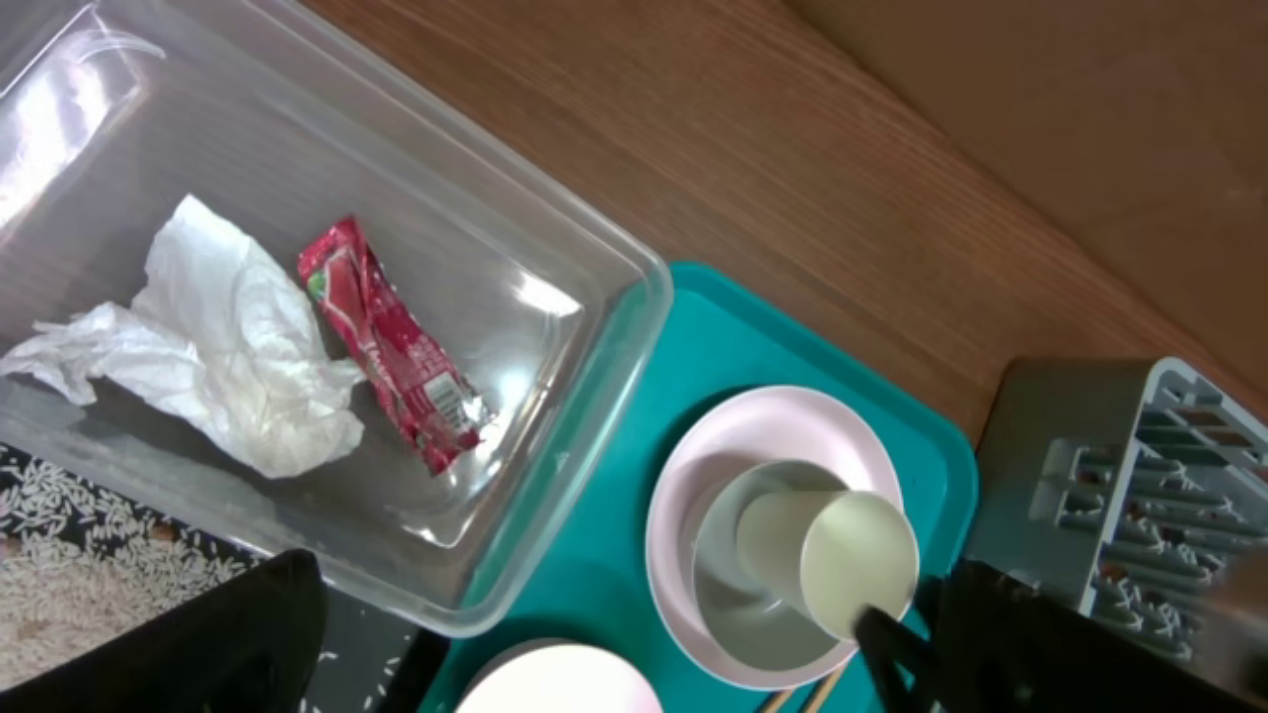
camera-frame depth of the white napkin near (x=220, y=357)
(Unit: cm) The depth is 28.7 cm.
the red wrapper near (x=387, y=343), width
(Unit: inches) 1.4 in, roughly.
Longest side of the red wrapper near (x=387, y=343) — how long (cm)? 12.8 cm.
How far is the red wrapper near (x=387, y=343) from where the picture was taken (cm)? 33.0 cm.
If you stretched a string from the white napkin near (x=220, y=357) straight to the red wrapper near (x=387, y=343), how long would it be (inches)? Estimated: 2.9 in.
